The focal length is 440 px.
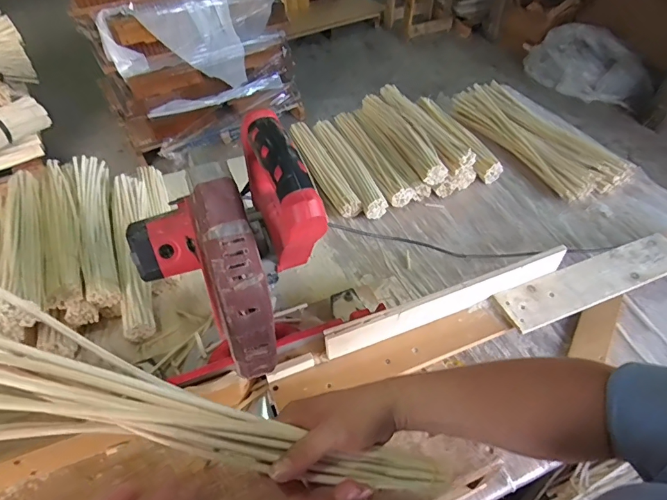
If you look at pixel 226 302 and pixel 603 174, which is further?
pixel 603 174

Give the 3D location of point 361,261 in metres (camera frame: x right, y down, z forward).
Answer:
(0.062, 0.025, 0.964)

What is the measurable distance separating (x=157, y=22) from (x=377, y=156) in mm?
1418

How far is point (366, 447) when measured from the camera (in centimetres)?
37.4

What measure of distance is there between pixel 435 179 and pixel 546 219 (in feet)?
0.90

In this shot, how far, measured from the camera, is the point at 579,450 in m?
0.39

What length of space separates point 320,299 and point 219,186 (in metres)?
0.50

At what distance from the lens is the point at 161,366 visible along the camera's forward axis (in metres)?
0.76

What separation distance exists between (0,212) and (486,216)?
3.491 feet

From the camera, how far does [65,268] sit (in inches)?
31.01

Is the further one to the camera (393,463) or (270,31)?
(270,31)

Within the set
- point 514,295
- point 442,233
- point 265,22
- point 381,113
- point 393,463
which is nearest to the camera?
point 393,463

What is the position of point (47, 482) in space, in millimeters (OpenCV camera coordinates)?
(-363, 294, 552)

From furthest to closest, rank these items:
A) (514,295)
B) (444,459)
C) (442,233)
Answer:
(442,233) > (514,295) > (444,459)

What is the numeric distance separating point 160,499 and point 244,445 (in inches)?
3.22

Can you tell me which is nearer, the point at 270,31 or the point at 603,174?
the point at 603,174

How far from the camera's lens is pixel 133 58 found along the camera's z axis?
6.518 ft

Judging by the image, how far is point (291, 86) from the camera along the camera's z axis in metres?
2.50

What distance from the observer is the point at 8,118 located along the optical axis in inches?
83.51

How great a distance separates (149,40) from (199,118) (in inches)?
20.10

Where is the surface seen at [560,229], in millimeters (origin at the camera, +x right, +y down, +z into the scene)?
(516, -47, 991)

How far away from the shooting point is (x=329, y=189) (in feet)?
3.50

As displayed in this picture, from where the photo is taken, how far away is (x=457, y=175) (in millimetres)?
1056
